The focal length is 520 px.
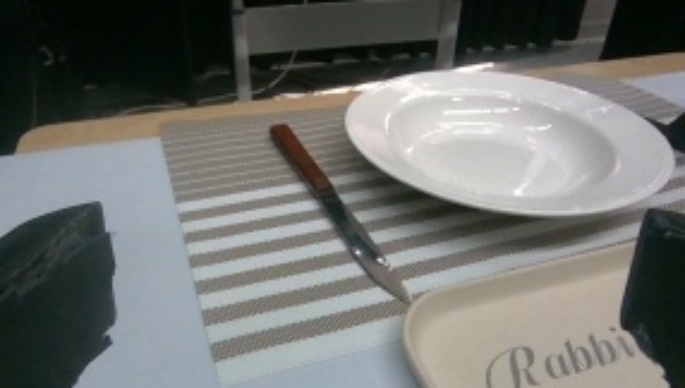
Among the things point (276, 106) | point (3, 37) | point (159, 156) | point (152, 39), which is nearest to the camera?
point (159, 156)

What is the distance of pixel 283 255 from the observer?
29.5 cm

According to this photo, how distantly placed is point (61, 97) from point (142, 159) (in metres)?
1.345

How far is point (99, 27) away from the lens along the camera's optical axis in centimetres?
176.7

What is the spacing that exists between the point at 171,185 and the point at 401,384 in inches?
8.34

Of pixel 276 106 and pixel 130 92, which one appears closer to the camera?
pixel 276 106

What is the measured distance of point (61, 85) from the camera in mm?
1551

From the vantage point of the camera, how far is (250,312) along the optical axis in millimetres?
258

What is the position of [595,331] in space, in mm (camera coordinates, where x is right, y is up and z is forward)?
(121, -66, 252)

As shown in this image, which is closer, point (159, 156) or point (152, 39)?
point (159, 156)

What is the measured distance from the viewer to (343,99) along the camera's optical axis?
0.535 metres

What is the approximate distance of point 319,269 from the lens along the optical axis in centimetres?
28.6

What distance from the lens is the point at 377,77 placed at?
218.4 cm

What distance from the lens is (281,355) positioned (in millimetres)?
236

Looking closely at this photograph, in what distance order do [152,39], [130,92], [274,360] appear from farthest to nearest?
[130,92]
[152,39]
[274,360]

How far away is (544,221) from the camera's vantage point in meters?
0.330

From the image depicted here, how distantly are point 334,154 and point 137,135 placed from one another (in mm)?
180

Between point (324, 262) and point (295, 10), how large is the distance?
5.151 ft

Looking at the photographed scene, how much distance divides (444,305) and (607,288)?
0.091 metres

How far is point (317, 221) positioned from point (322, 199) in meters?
0.018

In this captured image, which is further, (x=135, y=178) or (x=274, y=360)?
(x=135, y=178)

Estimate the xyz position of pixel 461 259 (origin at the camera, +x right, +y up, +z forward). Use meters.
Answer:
(0.067, -0.037, 0.297)

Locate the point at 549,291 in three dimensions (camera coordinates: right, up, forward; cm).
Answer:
(10.7, -5.1, 27.4)
